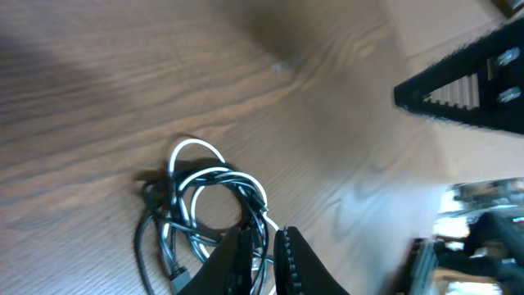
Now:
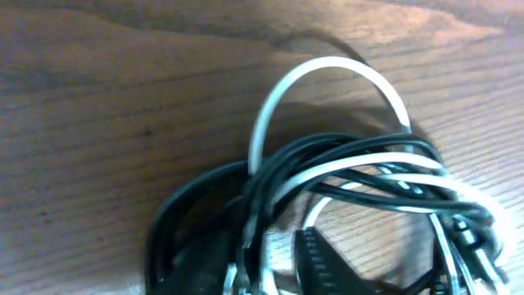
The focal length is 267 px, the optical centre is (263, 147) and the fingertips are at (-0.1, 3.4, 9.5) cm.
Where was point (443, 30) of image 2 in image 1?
[212, 133]
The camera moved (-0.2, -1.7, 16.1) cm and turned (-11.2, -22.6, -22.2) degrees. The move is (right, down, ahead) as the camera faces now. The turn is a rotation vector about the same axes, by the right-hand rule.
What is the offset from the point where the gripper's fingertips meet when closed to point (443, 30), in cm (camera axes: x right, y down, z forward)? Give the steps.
Same point in image 1: (212, 133)
Lens distortion: small
Corrected for the turn = (212, 133) rotated by (11.2, 22.6, 22.2) degrees = (337, 81)
Shift in x = 337 − 443 = -106 px
Pixels from centre = 337 − 263 = 74 px
Depth = (focal length × move right − pixels from centre × move ahead) / shift = (267 × (-0.2) − 74 × 16.1) / (-106) = (-53.4 − 1191.4) / (-106) = -1244.8 / (-106) = 11.7 cm
Right of the camera = (x − centre x) × depth / focal length = (443 − 263) × 11.7 / 267 = 7.9 cm
Down from the camera = (y − centre y) × depth / focal length = (30 − 147) × 11.7 / 267 = -5.1 cm
From the fingertips = (right, down, depth) − fingertips = (7.9, -5.1, 11.7) − (-0.1, 3.4, 9.5) = (8.0, -8.5, 2.2) cm
Between the fingers? no
